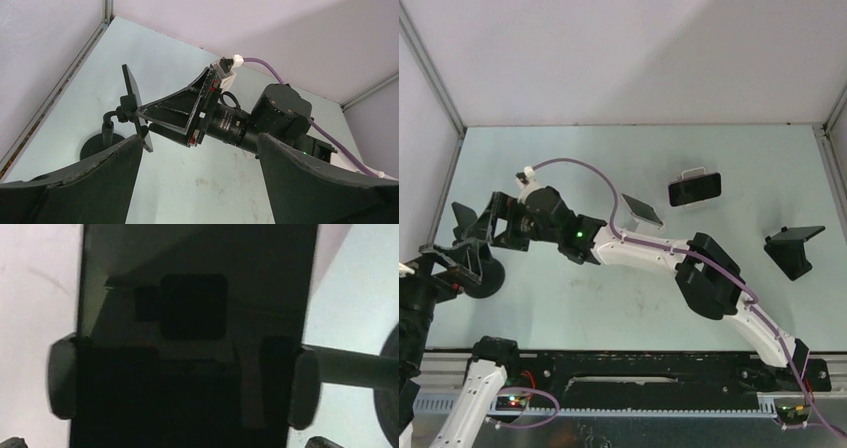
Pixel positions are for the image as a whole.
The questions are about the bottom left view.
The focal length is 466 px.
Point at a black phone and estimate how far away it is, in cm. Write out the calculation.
Position in the image: (191, 348)
Opposite edges: (72, 337), (293, 362)
Size in the image = sqrt((293 - 72)^2 + (362 - 337)^2) = 222 px
Actual size: about 6.9 cm
Distance from the camera = focal length * actual size / size in the image = 466 * 6.9 / 222 = 14.5 cm
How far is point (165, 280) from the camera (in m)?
0.140
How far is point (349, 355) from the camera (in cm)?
22.6
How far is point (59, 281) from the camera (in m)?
0.385
